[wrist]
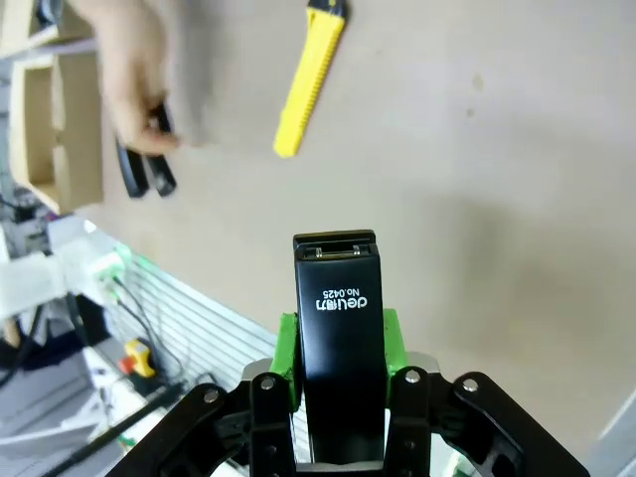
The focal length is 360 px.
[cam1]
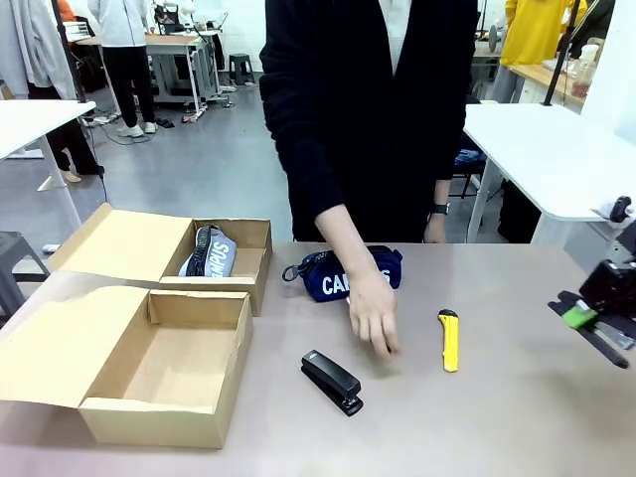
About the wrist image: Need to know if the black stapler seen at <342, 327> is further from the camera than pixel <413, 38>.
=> No.
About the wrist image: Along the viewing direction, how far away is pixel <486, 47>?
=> The depth is 8.1 inches.
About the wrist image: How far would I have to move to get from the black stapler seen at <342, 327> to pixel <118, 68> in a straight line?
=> I'd say 10.8 inches.
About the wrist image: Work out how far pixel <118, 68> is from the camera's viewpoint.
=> I'd say 9.5 inches.
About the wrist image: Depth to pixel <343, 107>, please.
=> It's roughly 10.8 inches from the lens.
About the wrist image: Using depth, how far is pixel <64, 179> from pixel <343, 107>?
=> Looks like 16.9 inches.
